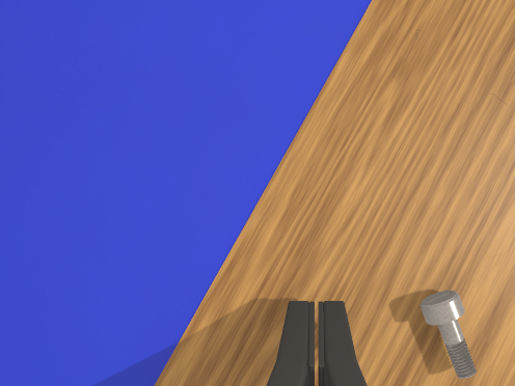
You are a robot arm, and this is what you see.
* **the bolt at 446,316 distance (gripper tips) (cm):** 3.6
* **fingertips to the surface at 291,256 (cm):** 1.9
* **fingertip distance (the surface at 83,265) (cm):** 6.4
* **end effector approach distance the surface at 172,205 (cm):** 1.7
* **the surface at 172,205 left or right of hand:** left
